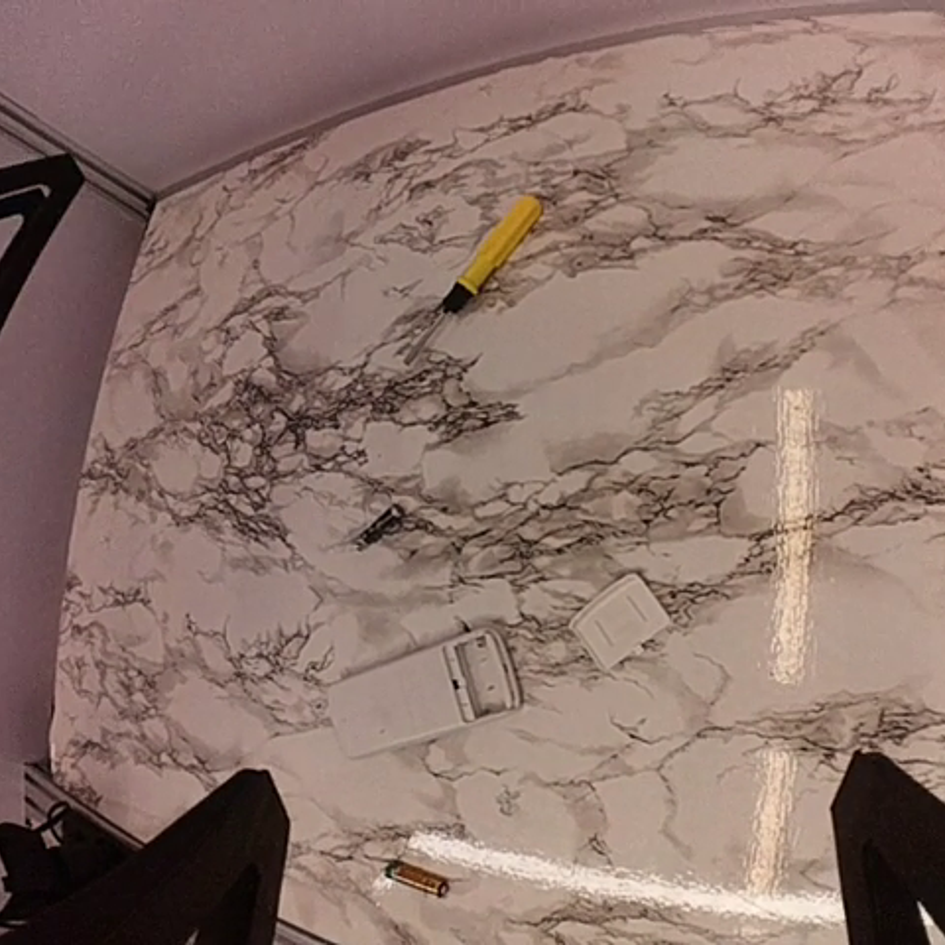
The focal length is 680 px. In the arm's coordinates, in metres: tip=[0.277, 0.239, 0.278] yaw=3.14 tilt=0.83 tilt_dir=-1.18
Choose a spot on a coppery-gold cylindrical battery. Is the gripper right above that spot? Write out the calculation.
Coppery-gold cylindrical battery: at (414, 879)
Spot straight below the gripper: (750, 696)
Gap right in the image ≈ -0.207 m
Gap up in the image ≈ -0.122 m
Image right, in the arm's axes = (cos(yaw), sin(yaw)) = (cos(3.14), sin(3.14)) = (-1.000, 0.002)
Image up, in the arm's axes = (-sin(yaw), cos(yaw)) = (-0.002, -1.000)
Move = gap right * image right + gap up * image up = -0.207 * (-1.000, 0.002) + (-0.122) * (-0.002, -1.000) = (0.207, 0.122) m
Goal = tip + move = (0.277, 0.239) + (0.207, 0.122) = (0.484, 0.361) m
Distance to move = sqrt(0.207^2 + 0.122^2) = 0.240 m
Lined up (within 0.02 m)? 0.240 >= 0.02, so no
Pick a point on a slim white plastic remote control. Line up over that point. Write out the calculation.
Slim white plastic remote control: at (428, 695)
Spot straight below the gripper: (750, 696)
Gap right in the image ≈ -0.185 m
Gap up in the image ≈ 0.001 m
Image right, in the arm's axes = (cos(yaw), sin(yaw)) = (cos(3.14), sin(3.14)) = (-1.000, 0.002)
Image up, in the arm's axes = (-sin(yaw), cos(yaw)) = (-0.002, -1.000)
Move = gap right * image right + gap up * image up = -0.185 * (-1.000, 0.002) + 0.001 * (-0.002, -1.000) = (0.185, -0.001) m
Goal = tip + move = (0.277, 0.239) + (0.185, -0.001) = (0.462, 0.238) m
Distance to move = sqrt(0.185^2 + (-0.001)^2) = 0.185 m
Lined up to begin with (within 0.02 m)? 0.185 >= 0.02, so no
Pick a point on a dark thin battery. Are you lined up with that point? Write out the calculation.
Dark thin battery: at (378, 526)
Spot straight below the gripper: (750, 696)
Gap right in the image ≈ -0.232 m
Gap up in the image ≈ 0.110 m
Image right, in the arm's axes = (cos(yaw), sin(yaw)) = (cos(3.14), sin(3.14)) = (-1.000, 0.002)
Image up, in the arm's axes = (-sin(yaw), cos(yaw)) = (-0.002, -1.000)
Move = gap right * image right + gap up * image up = -0.232 * (-1.000, 0.002) + 0.110 * (-0.002, -1.000) = (0.232, -0.110) m
Goal = tip + move = (0.277, 0.239) + (0.232, -0.110) = (0.509, 0.129) m
Distance to move = sqrt(0.232^2 + (-0.110)^2) = 0.257 m
Lined up (within 0.02 m)? 0.257 >= 0.02, so no
